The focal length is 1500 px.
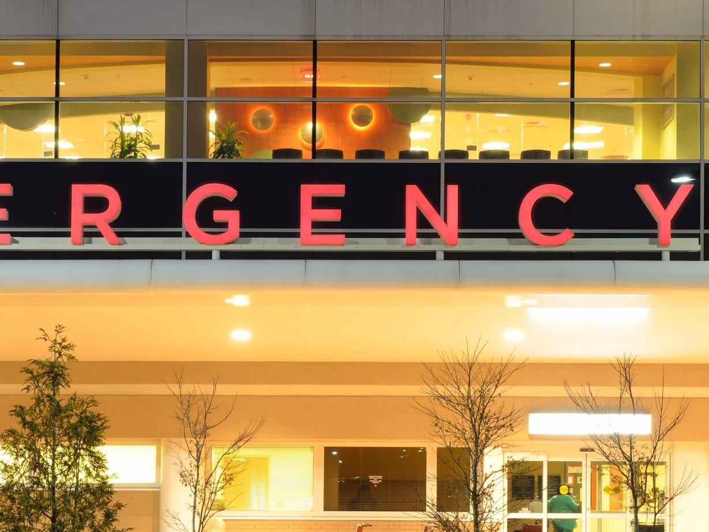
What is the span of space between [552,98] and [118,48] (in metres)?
8.76

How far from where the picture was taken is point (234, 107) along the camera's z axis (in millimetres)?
29961

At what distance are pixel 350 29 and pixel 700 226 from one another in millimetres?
7940

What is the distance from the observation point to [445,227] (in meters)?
26.1

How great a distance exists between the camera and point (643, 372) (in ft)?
100.0

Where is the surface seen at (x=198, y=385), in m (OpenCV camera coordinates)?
(-3.20, 2.45, 30.66)

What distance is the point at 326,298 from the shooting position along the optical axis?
25959mm

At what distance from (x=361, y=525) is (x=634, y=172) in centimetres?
895

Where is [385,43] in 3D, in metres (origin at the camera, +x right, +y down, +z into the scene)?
(0.61, -4.48, 30.23)

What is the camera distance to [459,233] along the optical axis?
28592mm

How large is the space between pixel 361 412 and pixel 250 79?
7163mm

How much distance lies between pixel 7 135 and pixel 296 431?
8368mm

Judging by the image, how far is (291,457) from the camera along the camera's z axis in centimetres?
3100

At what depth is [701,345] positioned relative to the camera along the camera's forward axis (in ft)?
95.9

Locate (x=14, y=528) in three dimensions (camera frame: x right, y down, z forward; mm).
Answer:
(-3139, 2417, 13699)

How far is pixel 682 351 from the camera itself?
29746 mm

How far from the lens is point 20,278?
25.4 metres

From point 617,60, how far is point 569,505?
9.07 m
